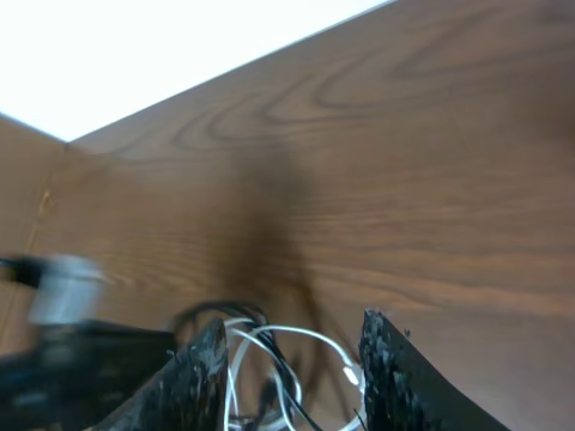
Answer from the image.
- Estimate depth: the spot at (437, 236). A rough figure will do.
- 33 cm.
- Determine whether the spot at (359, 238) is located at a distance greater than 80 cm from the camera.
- No.
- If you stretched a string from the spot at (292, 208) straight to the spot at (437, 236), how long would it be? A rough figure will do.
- 17 cm.
